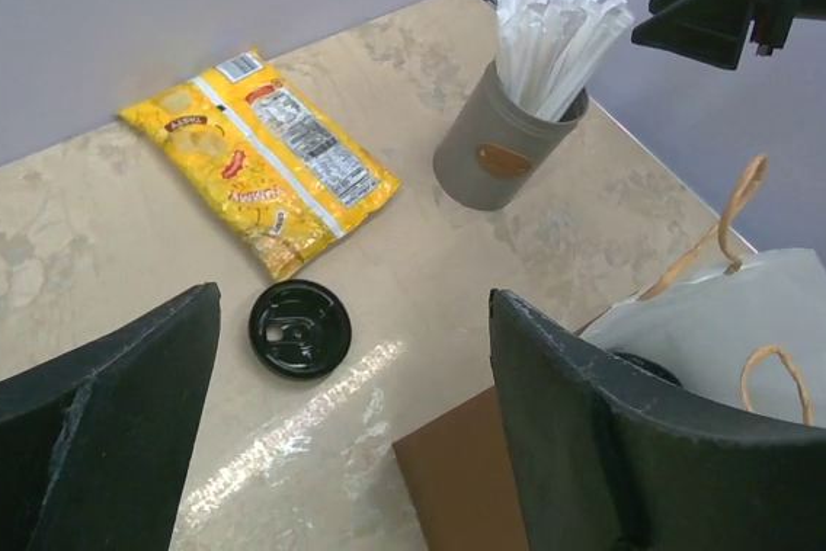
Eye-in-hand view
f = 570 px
If this picture were rotated 90 degrees clockwise, which of the yellow packet located at (272,165) or the black lid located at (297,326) would be further left? Answer: The black lid
Which side of the yellow packet located at (272,165) would you tap to send it toward the middle of the picture, left or right? Answer: Left
Trimming the image upward from its lower edge, which of the black lid or the yellow packet located at (272,165) is the first to be trimmed off? Answer: The black lid
